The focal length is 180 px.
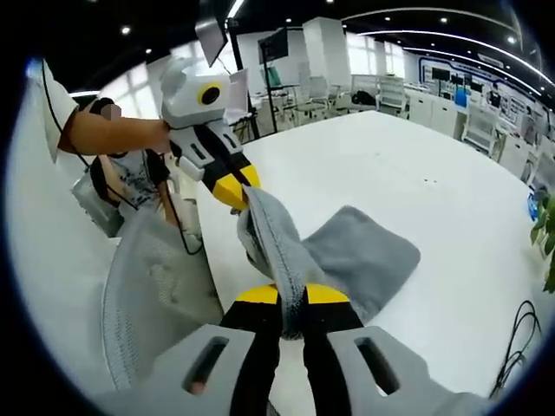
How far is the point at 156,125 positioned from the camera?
0.615 ft

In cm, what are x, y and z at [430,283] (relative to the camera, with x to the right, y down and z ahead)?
(24.6, 14.1, 21.9)

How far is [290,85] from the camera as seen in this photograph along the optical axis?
1741mm

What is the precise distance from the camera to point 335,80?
3.662 m

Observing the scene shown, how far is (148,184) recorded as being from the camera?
0.766m

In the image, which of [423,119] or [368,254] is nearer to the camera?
[368,254]

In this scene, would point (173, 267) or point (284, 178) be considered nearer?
point (173, 267)

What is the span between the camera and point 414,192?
1.303 feet

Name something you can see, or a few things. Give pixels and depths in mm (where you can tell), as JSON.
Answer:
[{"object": "towel", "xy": [364, 256], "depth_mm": 278}, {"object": "table", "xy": [434, 182], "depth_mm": 413}, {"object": "mesh chair", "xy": [153, 299]}]

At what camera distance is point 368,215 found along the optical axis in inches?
14.60

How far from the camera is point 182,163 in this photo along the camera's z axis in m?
0.172

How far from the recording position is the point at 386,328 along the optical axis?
0.627 feet

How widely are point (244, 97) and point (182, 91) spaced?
772mm

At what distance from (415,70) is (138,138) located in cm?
773.5

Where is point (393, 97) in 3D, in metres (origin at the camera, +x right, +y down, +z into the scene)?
(1.638, -1.613, 2.152)

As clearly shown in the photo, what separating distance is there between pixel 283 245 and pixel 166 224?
318 millimetres

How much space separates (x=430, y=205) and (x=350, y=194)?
0.215 meters

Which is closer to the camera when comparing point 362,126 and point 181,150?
point 181,150
